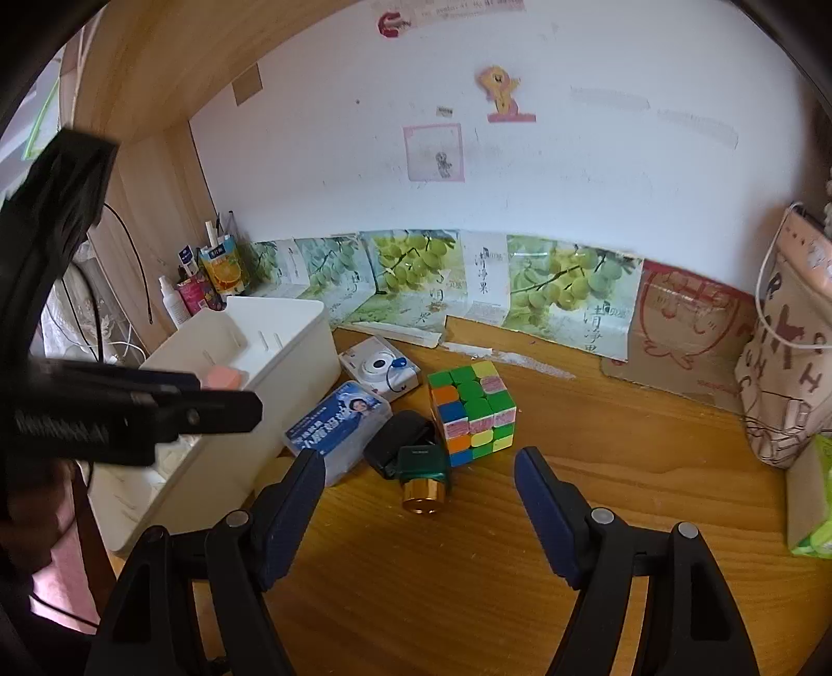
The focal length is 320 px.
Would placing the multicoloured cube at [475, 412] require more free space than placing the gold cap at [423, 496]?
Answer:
yes
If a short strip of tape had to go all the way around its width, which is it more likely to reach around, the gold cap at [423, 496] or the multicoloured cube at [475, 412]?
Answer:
the gold cap
